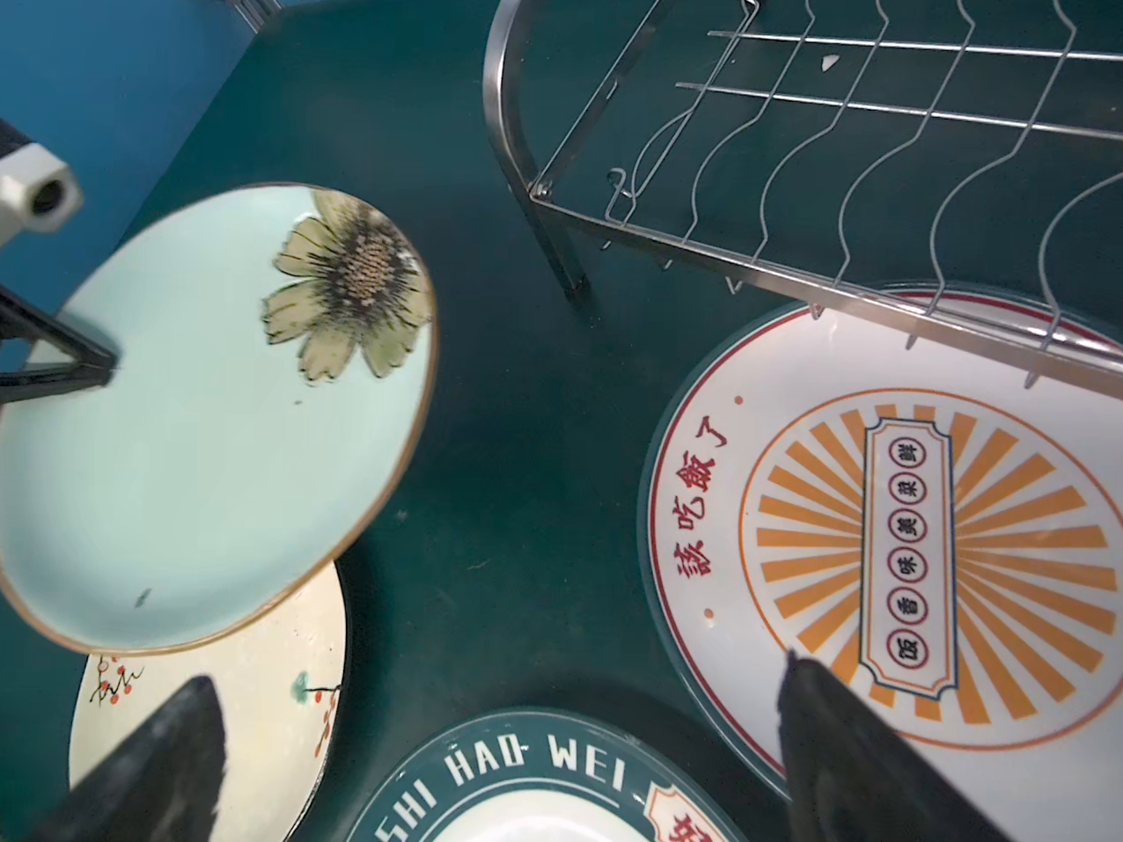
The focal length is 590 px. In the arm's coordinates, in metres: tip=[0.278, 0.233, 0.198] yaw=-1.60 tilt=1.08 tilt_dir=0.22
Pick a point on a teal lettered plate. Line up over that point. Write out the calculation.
Teal lettered plate: pixel (535, 827)
Going straight down, the gripper lands at: (671, 733)
Offset right in the picture ≈ -0.057 m
Offset up in the picture ≈ -0.030 m
Picture right, in the arm's axes = (cos(yaw), sin(yaw)) = (cos(-1.60), sin(-1.60)) = (-0.029, -1.000)
Picture up, in the arm's axes = (-sin(yaw), cos(yaw)) = (1.000, -0.029)
Move = offset right * picture right + offset up * picture up = -0.057 * (-0.029, -1.000) + (-0.030) * (1.000, -0.029) = (-0.028, 0.058) m
Target = tip + move = (0.278, 0.233) + (-0.028, 0.058) = (0.250, 0.291) m
Length of the move = sqrt((-0.028)^2 + 0.058^2) = 0.064 m
Lined up to begin with (within 0.02 m)? 0.064 >= 0.02, so no
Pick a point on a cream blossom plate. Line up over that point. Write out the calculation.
Cream blossom plate: pixel (172, 489)
Going straight down, the gripper lands at: (671, 733)
Offset right in the picture ≈ -0.172 m
Offset up in the picture ≈ 0.083 m
Picture right, in the arm's axes = (cos(yaw), sin(yaw)) = (cos(-1.60), sin(-1.60)) = (-0.029, -1.000)
Picture up, in the arm's axes = (-sin(yaw), cos(yaw)) = (1.000, -0.029)
Move = offset right * picture right + offset up * picture up = -0.172 * (-0.029, -1.000) + 0.083 * (1.000, -0.029) = (0.088, 0.170) m
Target = tip + move = (0.278, 0.233) + (0.088, 0.170) = (0.366, 0.403) m
Length of the move = sqrt(0.088^2 + 0.170^2) = 0.191 m
Lined up to begin with (within 0.02 m)? 0.191 >= 0.02, so no
